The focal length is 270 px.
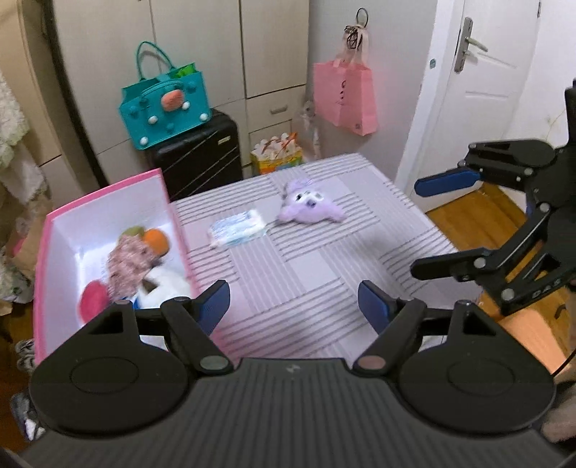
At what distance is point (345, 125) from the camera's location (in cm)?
99.6

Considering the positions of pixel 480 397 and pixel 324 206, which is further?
pixel 324 206

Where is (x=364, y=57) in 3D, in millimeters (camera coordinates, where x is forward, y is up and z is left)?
(825, 605, -273)

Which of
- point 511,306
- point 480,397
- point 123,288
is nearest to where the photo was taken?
point 480,397

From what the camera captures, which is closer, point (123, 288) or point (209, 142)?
point (123, 288)

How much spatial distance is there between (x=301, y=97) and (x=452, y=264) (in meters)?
1.30

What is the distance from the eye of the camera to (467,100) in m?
0.82

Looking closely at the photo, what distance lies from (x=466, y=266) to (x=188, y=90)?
875mm

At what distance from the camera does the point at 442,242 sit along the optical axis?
0.40m

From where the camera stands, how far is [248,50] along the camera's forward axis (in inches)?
36.86

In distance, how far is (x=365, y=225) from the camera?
425 millimetres

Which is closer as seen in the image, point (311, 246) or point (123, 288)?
point (123, 288)

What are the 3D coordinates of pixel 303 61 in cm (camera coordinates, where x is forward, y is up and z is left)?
(111.7, 76.5, -6.2)

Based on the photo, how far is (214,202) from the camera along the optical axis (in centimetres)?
45.0

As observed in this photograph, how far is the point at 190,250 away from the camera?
1.254 ft

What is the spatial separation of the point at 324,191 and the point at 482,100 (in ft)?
3.25

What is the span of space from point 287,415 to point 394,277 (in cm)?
35.4

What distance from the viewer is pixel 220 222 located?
0.39 metres

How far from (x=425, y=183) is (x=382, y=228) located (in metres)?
0.23

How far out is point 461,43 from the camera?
605 mm

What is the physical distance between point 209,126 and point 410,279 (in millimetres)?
815

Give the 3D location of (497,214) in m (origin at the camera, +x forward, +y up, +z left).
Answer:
(1.339, 0.054, -1.322)

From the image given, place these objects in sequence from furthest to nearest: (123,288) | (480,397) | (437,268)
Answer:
(123,288)
(437,268)
(480,397)
